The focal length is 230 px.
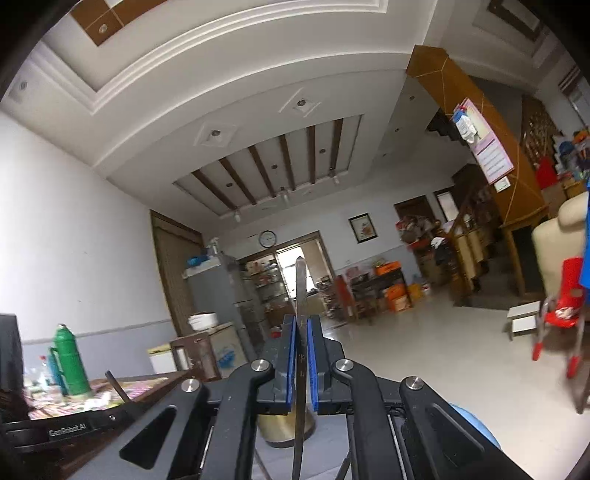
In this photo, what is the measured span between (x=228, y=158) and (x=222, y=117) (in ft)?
2.854

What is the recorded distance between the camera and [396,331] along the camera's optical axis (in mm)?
2839

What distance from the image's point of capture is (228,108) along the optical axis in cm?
170.4

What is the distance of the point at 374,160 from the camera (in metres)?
4.264

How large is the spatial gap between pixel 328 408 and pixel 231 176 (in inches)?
130.84

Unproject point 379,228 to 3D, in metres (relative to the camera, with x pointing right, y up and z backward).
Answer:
(1.808, 0.716, -4.791)

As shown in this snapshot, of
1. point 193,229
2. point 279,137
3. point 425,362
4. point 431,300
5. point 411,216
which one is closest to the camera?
point 425,362

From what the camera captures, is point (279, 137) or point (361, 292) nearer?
point (279, 137)

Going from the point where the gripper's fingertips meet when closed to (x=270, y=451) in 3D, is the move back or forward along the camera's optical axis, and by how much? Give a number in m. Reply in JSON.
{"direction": "forward", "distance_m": 0.336}

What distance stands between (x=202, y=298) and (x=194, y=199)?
58.64 inches

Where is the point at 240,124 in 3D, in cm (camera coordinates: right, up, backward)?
(-60.0, 141.1, -199.2)

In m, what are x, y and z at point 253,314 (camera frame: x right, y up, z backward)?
(-0.711, -0.867, -3.534)

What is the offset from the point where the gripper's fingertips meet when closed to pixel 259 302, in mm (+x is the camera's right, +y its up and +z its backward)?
(-755, -778, -4201)

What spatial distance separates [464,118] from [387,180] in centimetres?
376.7

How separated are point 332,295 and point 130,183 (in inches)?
170.27

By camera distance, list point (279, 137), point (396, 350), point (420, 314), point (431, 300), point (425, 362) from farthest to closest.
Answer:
1. point (431, 300)
2. point (420, 314)
3. point (279, 137)
4. point (396, 350)
5. point (425, 362)

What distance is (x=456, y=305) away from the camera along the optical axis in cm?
262.5

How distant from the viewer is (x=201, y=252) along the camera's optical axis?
3947 millimetres

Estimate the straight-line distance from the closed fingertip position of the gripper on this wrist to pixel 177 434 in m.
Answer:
0.094

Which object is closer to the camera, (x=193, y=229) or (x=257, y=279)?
(x=193, y=229)

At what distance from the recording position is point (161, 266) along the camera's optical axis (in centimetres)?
251.5

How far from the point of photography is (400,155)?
4327 millimetres

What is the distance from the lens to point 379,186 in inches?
193.23

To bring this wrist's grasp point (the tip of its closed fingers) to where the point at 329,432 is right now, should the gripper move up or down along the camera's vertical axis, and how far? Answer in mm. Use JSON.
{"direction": "down", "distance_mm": 438}

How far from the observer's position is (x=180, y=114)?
1.492 meters

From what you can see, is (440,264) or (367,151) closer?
(440,264)

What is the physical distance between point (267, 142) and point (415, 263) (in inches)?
154.47
